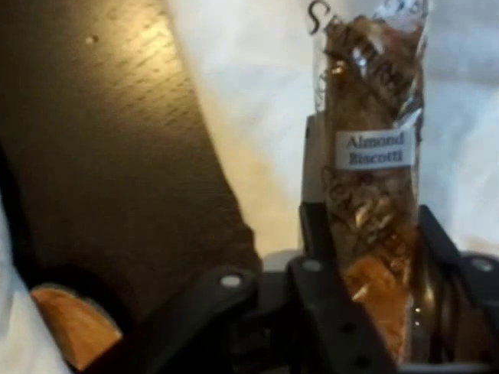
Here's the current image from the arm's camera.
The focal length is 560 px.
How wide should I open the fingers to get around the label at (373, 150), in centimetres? From the image, the width of the label at (373, 150) is estimated at 1.0 cm.
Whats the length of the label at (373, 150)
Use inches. Tip to tip, the label at (373, 150) measures about 0.8 in.
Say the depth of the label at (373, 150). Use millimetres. The estimated depth of the label at (373, 150) from the camera is 147 mm.
